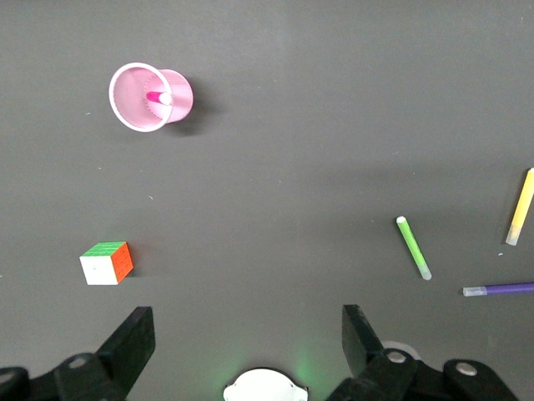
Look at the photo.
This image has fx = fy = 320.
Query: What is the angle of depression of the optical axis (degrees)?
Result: 70
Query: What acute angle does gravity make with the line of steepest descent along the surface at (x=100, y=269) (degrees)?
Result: 89
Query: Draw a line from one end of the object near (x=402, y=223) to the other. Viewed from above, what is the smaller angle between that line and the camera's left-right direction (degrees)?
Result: 60
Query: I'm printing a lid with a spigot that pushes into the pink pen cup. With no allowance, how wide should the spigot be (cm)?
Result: 8.1
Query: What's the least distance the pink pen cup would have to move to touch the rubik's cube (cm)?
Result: 24.3
